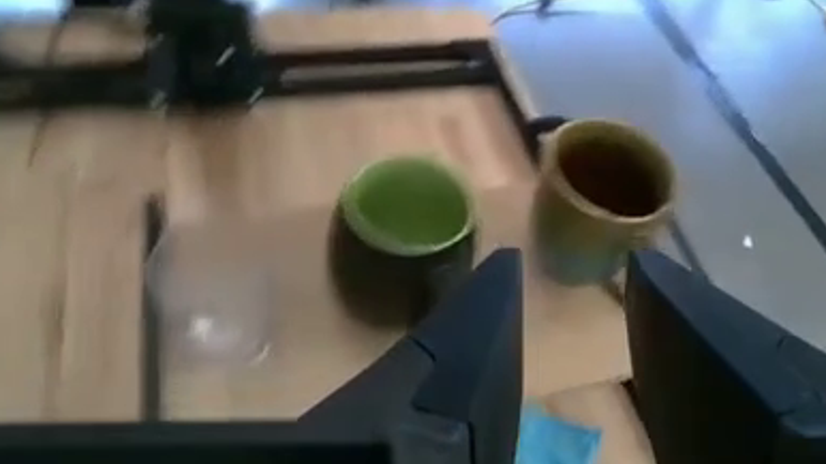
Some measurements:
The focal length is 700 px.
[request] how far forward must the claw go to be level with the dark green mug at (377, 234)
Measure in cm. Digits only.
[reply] 32.2
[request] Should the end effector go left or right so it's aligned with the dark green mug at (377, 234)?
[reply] left
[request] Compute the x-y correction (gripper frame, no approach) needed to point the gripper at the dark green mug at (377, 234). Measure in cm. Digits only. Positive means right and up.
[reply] [-10.4, -15.6]
